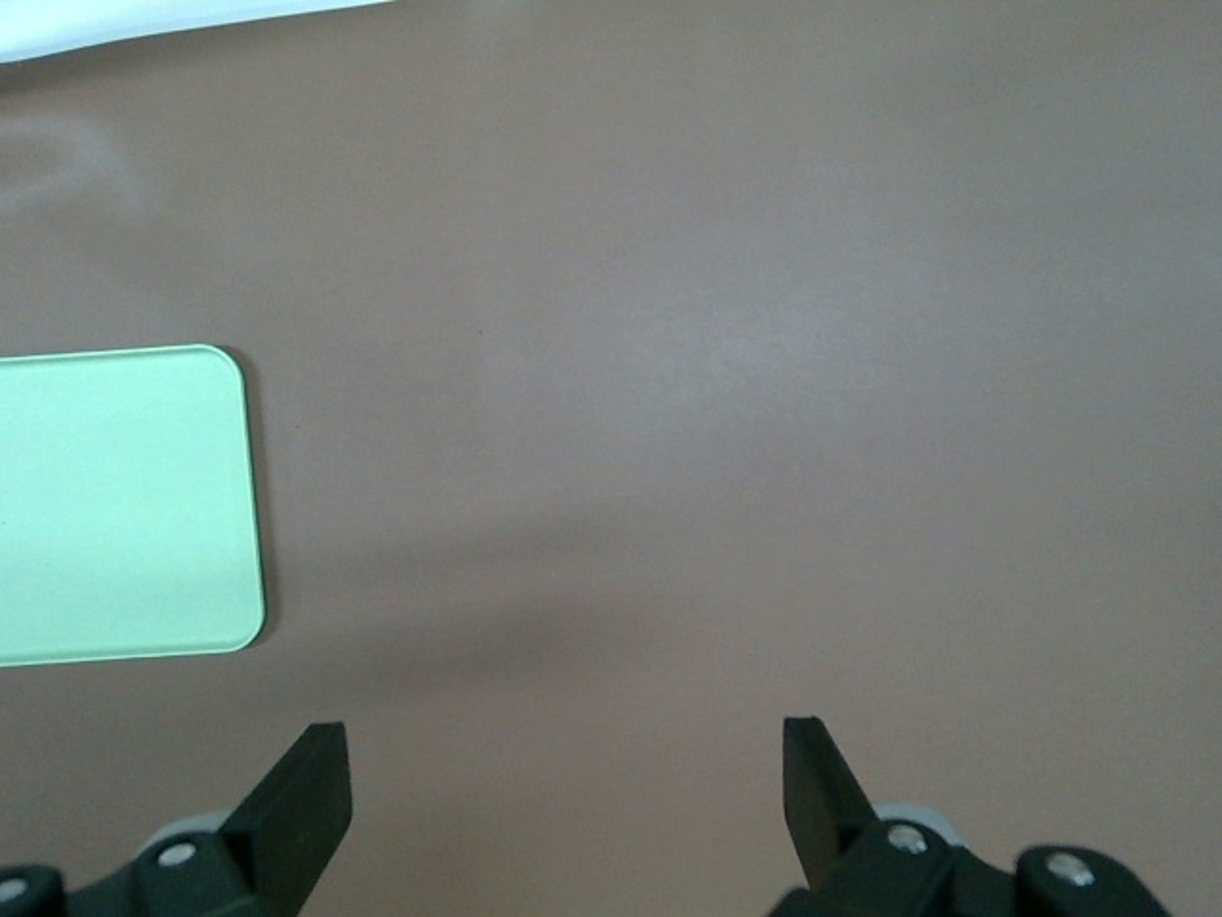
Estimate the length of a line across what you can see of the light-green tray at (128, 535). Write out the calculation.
Actual size ≈ 26.5 cm
Edges: (114, 352), (133, 655)
Size in pixels = sqrt((133 - 114)^2 + (655 - 352)^2) = 304 px
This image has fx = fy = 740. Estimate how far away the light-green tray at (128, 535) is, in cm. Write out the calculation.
Distance = focal length * actual size / size in pixels = 740 * 26.5 / 304 = 64.5 cm
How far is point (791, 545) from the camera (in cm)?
63.7
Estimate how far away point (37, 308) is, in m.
0.633
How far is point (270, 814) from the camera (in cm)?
11.5
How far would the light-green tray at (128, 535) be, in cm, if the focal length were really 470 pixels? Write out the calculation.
Distance = focal length * actual size / size in pixels = 470 * 26.5 / 304 = 41.0 cm
